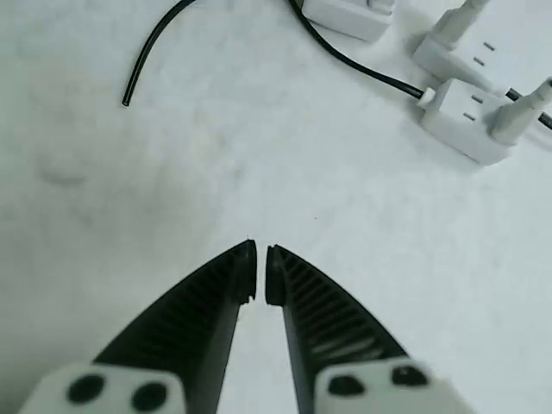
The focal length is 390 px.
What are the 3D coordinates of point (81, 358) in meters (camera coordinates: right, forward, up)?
(-0.088, 0.182, -0.073)

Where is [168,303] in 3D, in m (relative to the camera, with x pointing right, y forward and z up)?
(-0.027, 0.103, -0.027)

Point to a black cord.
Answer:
[153,36]

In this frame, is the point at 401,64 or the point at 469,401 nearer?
the point at 469,401

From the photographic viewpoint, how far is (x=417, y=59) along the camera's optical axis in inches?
9.15

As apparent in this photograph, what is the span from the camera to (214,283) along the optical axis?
113mm

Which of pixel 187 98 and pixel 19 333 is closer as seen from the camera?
pixel 19 333

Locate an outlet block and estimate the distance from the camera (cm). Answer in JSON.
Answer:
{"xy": [462, 116], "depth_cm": 21.2}

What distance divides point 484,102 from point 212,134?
149 mm

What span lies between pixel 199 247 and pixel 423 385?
0.141 meters

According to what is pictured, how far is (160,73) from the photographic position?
21.4cm

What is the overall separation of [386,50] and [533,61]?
0.320ft

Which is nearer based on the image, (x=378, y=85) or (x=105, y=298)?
(x=105, y=298)

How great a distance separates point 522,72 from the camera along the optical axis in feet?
0.804

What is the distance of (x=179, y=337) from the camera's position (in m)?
0.091

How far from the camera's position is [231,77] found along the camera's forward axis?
219 millimetres

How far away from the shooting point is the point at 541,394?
0.671 feet

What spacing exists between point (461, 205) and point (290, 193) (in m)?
0.097

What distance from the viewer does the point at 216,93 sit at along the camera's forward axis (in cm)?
21.6
